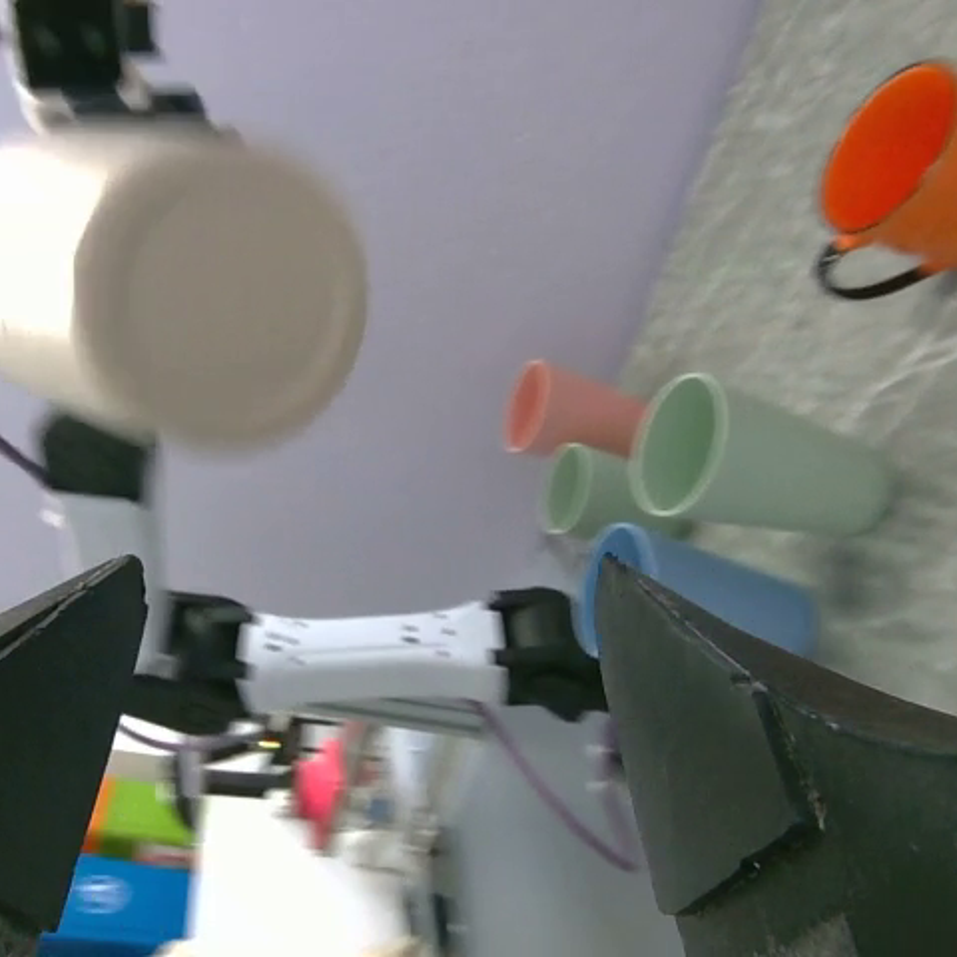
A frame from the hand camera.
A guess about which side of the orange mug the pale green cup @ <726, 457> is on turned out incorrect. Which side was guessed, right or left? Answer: right
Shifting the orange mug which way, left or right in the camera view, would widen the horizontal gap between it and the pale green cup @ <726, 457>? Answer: right
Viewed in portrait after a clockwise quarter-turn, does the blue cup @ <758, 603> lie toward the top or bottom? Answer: bottom
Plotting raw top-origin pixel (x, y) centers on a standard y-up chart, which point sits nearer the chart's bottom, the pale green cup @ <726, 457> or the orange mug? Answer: the orange mug
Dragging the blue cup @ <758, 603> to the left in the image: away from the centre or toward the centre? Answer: toward the centre
